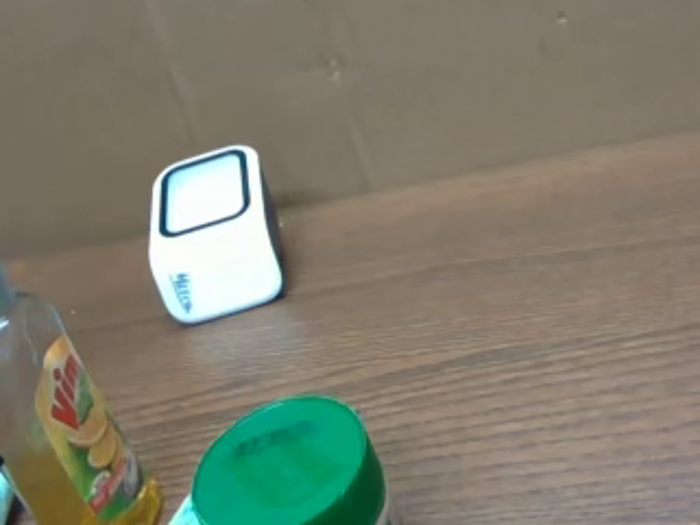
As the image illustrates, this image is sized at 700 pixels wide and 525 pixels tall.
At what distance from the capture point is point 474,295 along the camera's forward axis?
462mm

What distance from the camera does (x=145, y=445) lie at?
428 mm

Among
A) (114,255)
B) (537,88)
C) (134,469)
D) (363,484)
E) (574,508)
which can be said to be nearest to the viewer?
(363,484)

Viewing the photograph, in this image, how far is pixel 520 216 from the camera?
0.534 m

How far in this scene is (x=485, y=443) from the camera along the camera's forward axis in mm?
349

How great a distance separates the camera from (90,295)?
2.113ft

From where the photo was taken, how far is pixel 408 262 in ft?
1.721

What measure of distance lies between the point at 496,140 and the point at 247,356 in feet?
0.955

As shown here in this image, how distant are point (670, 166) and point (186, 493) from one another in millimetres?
411

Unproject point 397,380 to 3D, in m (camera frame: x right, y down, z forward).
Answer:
(0.028, 0.067, 0.410)

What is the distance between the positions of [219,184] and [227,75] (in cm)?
13.1

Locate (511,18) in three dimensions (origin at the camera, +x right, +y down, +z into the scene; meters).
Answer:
(0.130, -0.197, 0.555)

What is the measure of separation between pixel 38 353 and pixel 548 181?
16.00 inches

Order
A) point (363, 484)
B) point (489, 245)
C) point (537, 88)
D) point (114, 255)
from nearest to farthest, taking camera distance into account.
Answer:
point (363, 484) → point (489, 245) → point (537, 88) → point (114, 255)

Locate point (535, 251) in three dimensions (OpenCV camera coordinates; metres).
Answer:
(0.128, -0.008, 0.485)

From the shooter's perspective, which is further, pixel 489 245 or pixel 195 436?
pixel 489 245

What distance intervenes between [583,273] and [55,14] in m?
0.508

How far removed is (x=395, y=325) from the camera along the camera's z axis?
45.9 centimetres

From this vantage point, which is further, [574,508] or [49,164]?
[49,164]

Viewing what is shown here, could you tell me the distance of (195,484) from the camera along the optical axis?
25.9cm

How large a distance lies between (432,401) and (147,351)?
23.6cm

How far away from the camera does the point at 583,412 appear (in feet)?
1.136
